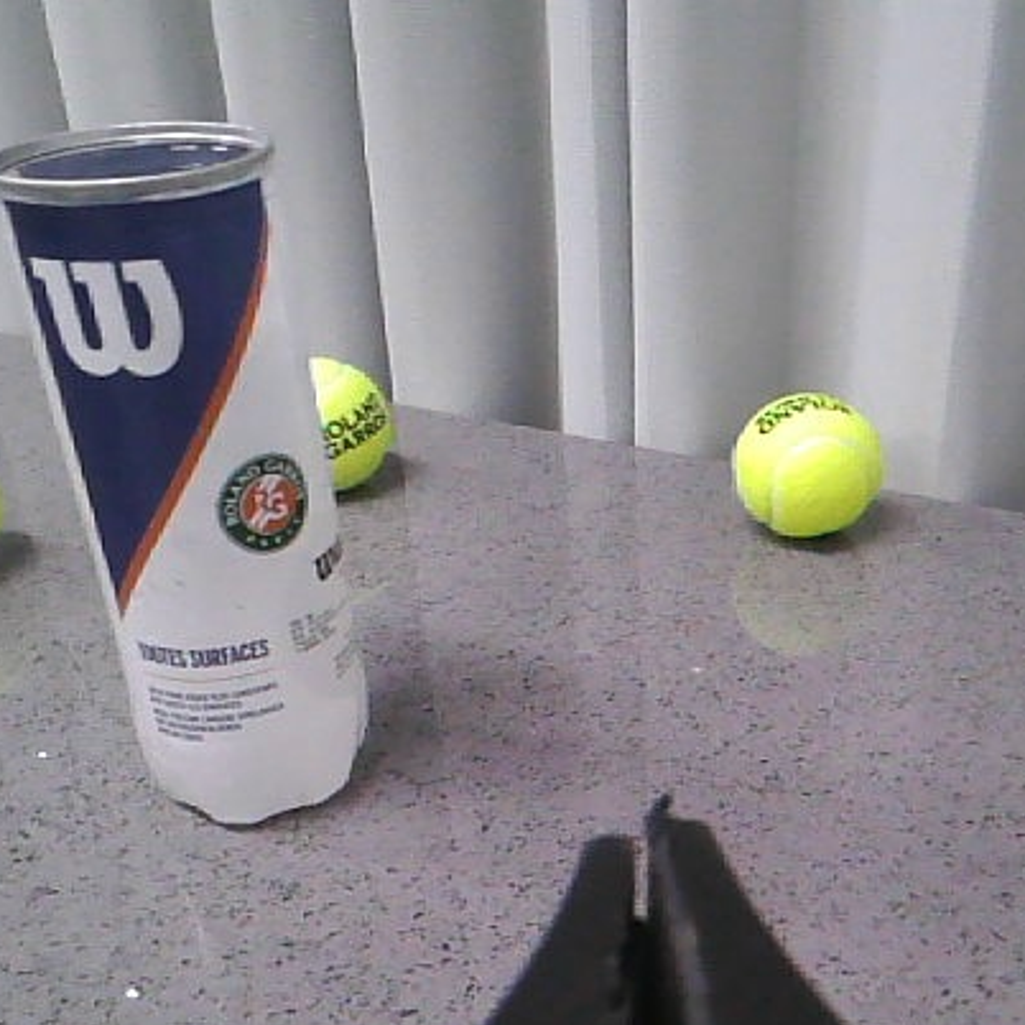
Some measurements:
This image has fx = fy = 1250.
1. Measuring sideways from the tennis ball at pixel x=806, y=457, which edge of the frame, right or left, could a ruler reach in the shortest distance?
Right.
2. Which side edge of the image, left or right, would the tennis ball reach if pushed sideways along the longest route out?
Left.
